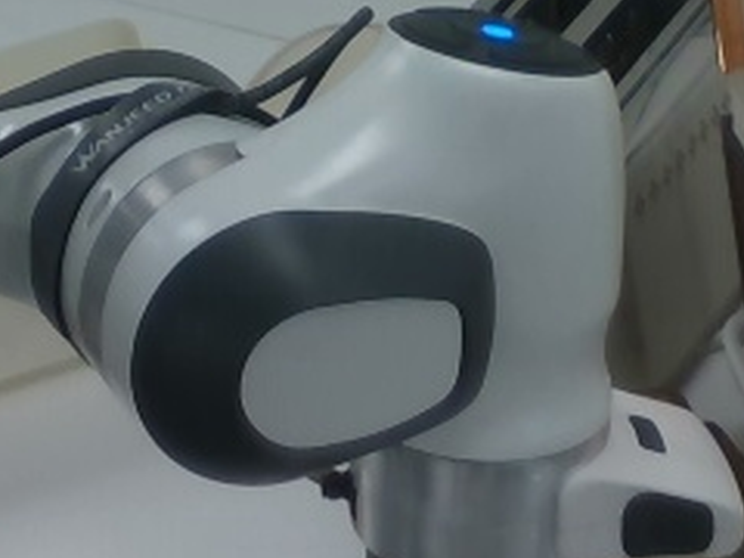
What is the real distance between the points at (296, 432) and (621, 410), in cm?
15.9
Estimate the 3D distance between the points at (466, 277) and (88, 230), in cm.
11.6
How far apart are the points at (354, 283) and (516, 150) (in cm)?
6.7
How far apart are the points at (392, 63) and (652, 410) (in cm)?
17.8
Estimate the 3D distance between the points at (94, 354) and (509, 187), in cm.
13.5
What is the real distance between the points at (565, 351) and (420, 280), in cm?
7.4
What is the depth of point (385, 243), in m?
0.543
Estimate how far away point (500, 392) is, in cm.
58.7
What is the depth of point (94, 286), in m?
0.561
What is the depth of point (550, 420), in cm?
59.4
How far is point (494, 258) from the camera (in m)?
0.567
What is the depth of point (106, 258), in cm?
55.9
